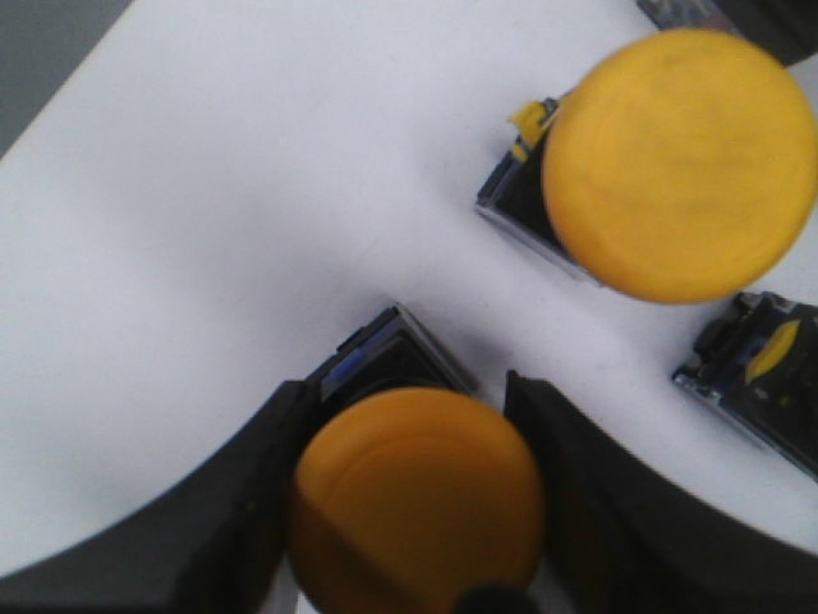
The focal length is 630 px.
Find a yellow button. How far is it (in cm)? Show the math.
Pixel: (680, 165)
Opposite edges: (680, 30), (680, 301)
Apparent size = 301 - 30 = 271 px
Real size ~ 3.7 cm
Distance = focal length * real size / apparent size = 630 * 3.7 / 271 = 8.6 cm
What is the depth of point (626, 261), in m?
0.09
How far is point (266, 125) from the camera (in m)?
0.16
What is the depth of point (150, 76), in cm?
15.6
